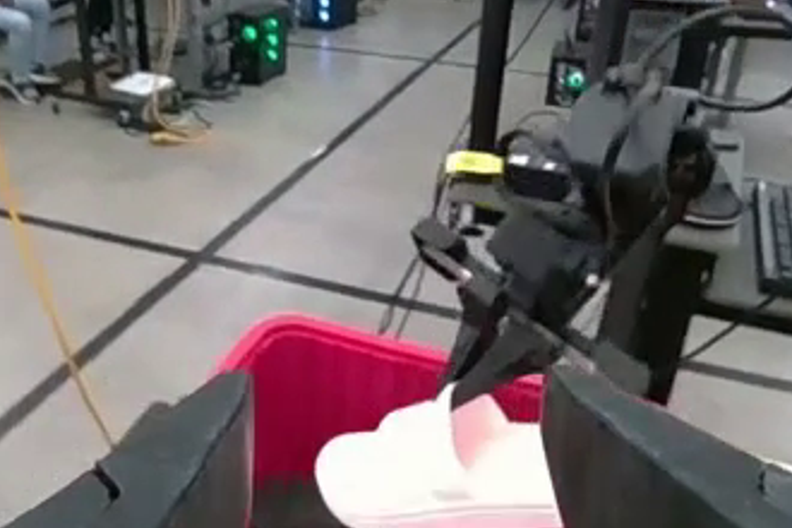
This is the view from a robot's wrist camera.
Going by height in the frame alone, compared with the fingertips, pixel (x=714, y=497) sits lower.
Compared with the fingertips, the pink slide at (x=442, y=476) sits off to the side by 6.5 centimeters to the right.
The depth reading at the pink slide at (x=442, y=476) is 51.6 centimeters.
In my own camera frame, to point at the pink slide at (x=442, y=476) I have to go down.
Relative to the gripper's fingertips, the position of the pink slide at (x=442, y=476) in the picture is lower.
